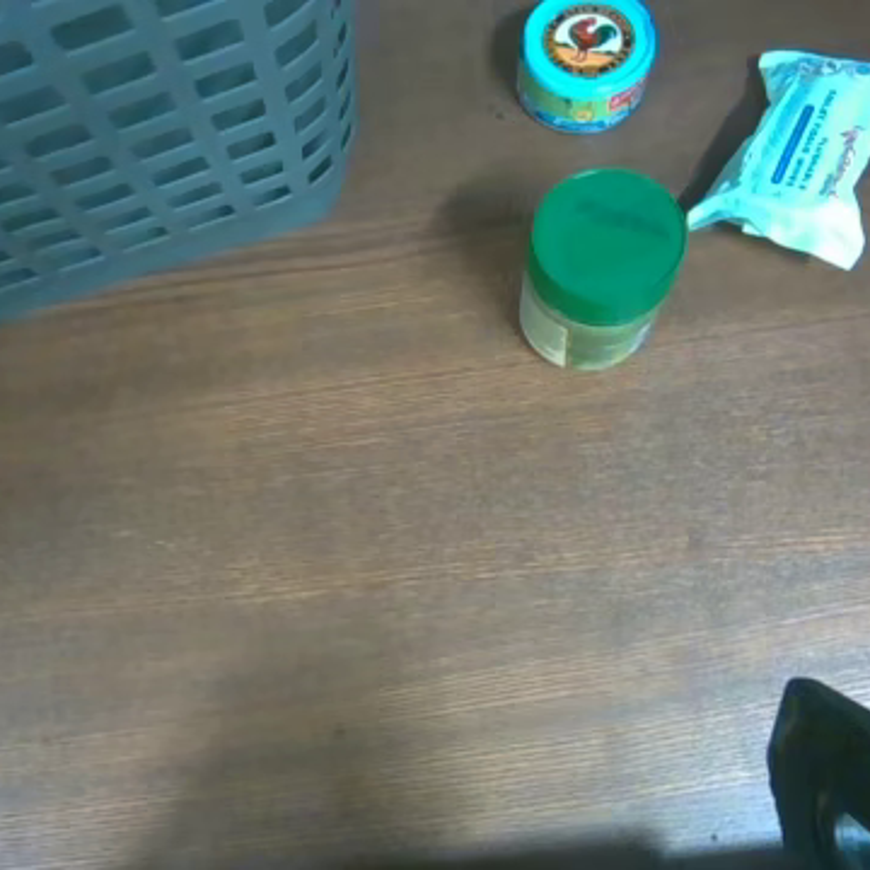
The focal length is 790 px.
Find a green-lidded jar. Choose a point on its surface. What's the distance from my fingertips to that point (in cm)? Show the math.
Where the fingertips would meet: at (370, 720), depth ~ 9.5 cm
Green-lidded jar: at (607, 238), depth ~ 33.8 cm
Ahead = object depth - fingertip depth = 33.8 - 9.5 = 24.3 cm
Right of the fingertips ~ 10.2 cm
Down from the fingertips ~ -11.9 cm
Total distance = sqrt(ahead**2 + right**2 + down**2) = sqrt(24.3**2 + 10.2**2 + (-11.9)**2) = 28.9 cm
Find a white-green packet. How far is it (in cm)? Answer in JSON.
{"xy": [844, 100], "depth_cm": 40.0}
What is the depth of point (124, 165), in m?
0.338
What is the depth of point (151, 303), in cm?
45.0
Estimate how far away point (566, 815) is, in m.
0.350
